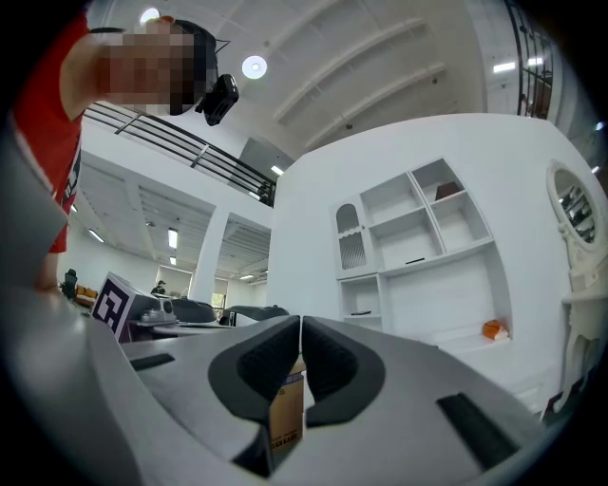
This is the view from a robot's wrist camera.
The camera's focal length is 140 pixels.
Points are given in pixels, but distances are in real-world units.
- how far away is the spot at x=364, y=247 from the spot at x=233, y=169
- about 2.86 m
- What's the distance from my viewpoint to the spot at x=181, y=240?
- about 2.94 m
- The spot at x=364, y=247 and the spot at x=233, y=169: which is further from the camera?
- the spot at x=233, y=169
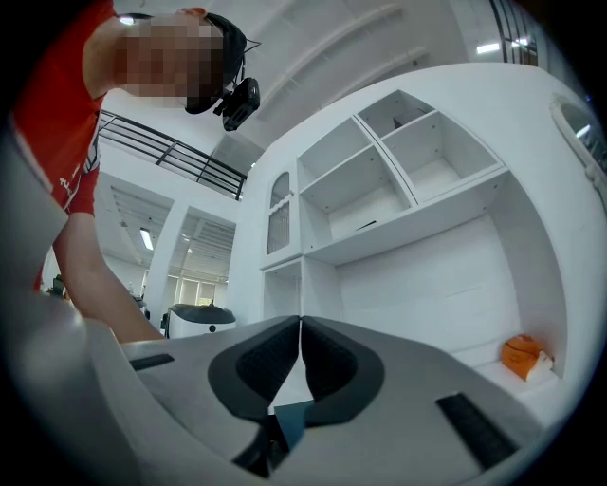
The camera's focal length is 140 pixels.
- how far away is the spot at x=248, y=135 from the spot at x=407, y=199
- about 3.96 m
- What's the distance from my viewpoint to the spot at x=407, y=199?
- about 0.34 m
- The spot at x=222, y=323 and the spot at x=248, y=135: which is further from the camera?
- the spot at x=248, y=135
